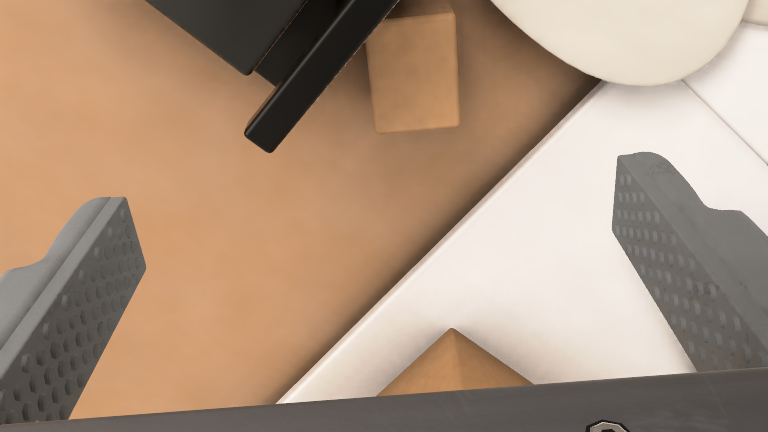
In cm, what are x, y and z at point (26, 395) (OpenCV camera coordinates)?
(-5.7, 2.9, 11.3)

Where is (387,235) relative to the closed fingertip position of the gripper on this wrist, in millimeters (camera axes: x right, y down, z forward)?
(4, 10, 182)

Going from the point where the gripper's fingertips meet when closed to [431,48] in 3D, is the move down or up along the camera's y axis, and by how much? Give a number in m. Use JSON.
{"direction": "up", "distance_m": 0.062}

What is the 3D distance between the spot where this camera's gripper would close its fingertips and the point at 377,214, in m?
0.18

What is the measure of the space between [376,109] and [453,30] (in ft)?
0.14

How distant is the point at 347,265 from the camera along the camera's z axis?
1.159ft

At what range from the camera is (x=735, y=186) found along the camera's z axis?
0.32 m

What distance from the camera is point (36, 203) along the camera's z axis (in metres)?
0.33

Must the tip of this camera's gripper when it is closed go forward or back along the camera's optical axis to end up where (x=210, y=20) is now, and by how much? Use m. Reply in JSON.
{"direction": "forward", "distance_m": 0.057}

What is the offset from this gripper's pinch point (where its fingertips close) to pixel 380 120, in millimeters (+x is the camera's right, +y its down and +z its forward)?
(1, -37, 111)

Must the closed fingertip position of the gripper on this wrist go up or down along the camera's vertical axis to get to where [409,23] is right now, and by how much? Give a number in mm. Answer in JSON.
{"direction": "up", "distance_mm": 70}

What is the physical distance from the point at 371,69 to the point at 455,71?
1.25 inches

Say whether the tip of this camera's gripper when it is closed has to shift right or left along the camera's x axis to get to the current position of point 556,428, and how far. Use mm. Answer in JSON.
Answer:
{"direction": "right", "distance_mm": 20}

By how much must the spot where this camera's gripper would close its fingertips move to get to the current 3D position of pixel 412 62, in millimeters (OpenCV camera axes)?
(13, -57, 100)

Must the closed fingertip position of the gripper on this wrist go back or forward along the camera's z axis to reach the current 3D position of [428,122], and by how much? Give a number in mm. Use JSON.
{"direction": "forward", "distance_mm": 112}

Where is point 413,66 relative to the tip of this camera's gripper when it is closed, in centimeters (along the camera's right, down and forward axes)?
(1.4, -5.6, 10.1)

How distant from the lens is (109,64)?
30.3 cm

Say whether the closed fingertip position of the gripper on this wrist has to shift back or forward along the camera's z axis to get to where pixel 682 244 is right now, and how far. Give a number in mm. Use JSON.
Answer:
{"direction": "back", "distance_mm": 39}

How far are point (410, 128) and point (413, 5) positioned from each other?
0.156ft

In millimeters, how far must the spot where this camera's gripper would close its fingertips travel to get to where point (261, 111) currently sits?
83
